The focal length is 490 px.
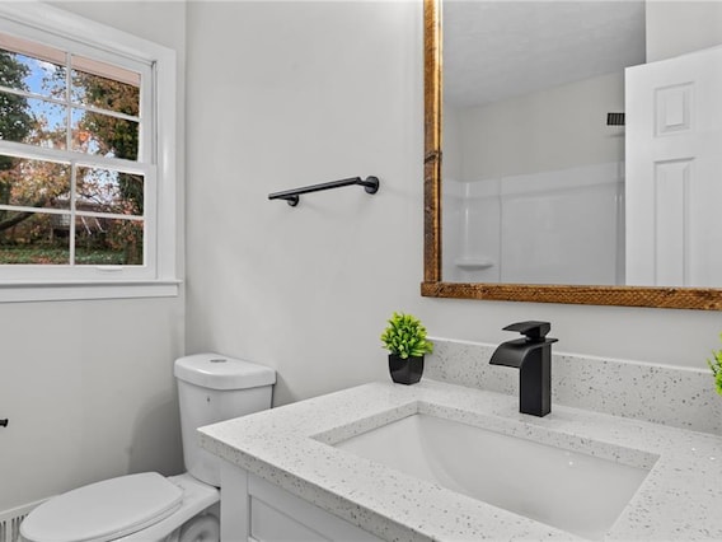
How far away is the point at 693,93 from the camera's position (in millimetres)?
864

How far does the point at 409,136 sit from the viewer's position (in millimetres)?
1289

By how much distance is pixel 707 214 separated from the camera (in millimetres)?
848

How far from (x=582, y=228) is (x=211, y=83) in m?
1.59

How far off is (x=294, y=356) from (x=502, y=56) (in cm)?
106

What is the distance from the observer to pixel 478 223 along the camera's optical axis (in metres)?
1.17

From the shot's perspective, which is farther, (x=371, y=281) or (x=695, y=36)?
(x=371, y=281)

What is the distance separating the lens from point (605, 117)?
3.18 feet

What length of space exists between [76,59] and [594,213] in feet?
6.43

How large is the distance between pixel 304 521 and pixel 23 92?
187 centimetres

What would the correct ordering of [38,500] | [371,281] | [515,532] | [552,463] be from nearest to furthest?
[515,532] → [552,463] → [371,281] → [38,500]

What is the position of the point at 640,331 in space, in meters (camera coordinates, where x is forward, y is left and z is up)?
(0.93, -0.53, -0.12)

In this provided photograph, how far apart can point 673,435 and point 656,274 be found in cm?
29

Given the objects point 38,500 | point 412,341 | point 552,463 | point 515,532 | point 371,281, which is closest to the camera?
point 515,532

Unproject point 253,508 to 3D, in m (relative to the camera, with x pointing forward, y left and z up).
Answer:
(0.82, 0.18, -0.39)

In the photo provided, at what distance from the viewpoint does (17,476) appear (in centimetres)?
170

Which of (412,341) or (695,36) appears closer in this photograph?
(695,36)

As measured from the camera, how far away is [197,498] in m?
1.57

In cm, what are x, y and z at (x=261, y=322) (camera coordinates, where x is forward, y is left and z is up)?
(175, 35, -18)

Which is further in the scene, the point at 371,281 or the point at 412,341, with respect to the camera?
the point at 371,281

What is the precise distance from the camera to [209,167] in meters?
2.00

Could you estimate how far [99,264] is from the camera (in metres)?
1.99

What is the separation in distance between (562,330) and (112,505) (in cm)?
132
